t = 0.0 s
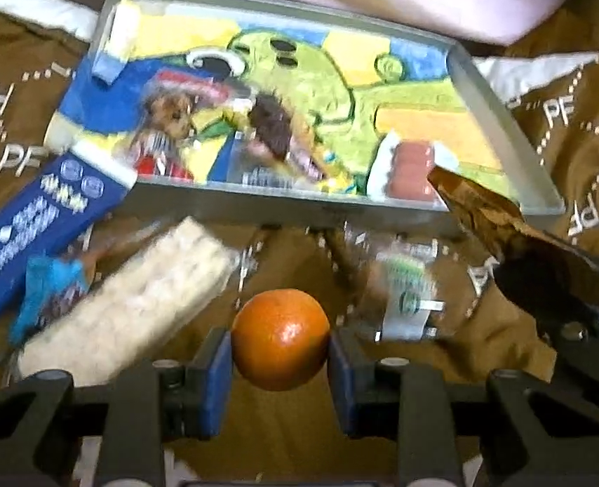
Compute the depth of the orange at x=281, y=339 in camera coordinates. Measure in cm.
15 cm

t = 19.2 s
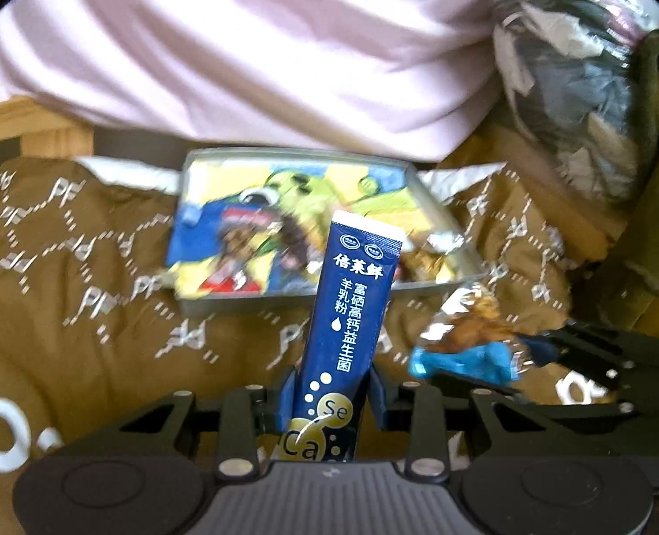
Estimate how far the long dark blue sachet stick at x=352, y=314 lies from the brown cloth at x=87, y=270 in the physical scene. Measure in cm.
26 cm

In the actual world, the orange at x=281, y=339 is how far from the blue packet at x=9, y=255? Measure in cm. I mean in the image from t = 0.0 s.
14 cm

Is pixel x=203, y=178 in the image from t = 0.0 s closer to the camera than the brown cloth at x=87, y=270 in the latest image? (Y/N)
N

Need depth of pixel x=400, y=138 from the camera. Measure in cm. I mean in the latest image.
52 cm

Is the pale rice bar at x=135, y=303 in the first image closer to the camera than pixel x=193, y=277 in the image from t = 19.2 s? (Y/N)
Y

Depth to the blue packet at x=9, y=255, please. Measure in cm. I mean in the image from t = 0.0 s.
21 cm

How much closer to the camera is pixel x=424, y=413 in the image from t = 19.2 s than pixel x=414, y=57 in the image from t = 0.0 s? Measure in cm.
43 cm

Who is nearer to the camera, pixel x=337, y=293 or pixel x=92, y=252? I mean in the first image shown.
pixel x=92, y=252

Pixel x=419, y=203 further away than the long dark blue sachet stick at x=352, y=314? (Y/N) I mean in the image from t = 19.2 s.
Y

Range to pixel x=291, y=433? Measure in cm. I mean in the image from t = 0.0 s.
23 cm

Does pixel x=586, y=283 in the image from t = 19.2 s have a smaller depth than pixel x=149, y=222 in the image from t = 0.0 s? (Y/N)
N

